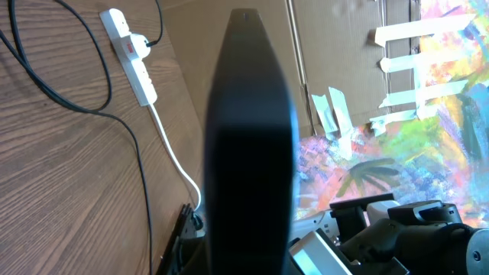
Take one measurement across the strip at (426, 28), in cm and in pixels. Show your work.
True size ≈ 32.8 cm
Opposite edges: (374, 38), (470, 21)
Size in the image = √((470 − 374)² + (38 − 21)²) = 97 px
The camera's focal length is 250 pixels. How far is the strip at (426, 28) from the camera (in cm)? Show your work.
Depth = focal length × true size ÷ size in the image = 250 × 32.8 ÷ 97 = 84.5 cm
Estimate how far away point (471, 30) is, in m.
0.869
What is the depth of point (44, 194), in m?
0.296
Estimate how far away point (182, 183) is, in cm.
69.9
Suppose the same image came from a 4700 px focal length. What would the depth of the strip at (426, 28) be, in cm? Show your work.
Depth = focal length × true size ÷ size in the image = 4700 × 32.8 ÷ 97 = 1589.3 cm
